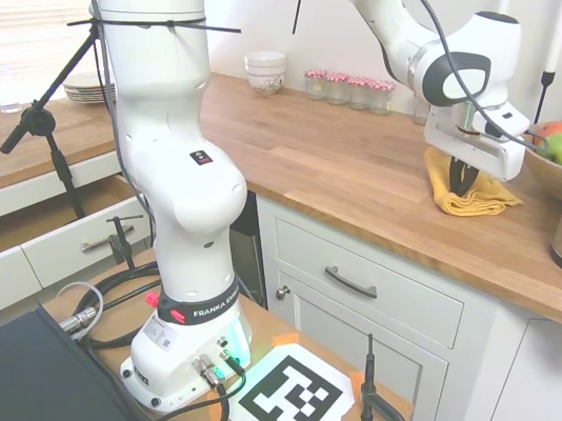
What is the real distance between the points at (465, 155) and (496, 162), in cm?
6.3
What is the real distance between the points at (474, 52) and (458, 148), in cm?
19.8
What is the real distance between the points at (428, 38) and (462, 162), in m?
0.24
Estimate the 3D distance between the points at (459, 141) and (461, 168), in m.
0.06
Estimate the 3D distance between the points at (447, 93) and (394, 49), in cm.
13.4
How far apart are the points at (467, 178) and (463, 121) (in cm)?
12.7
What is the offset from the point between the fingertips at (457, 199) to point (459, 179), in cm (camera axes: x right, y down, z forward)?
-0.7, -3.8, -3.3
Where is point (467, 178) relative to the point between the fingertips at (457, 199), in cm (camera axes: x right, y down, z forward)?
0.0, -3.8, -5.8
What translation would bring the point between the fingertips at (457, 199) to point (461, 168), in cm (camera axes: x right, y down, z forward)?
-0.9, -5.7, -4.9
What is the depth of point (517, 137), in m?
0.67
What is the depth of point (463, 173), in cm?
78.8
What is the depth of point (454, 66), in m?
0.60
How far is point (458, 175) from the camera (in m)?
0.80
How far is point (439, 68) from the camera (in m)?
0.60
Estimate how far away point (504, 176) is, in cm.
70.3
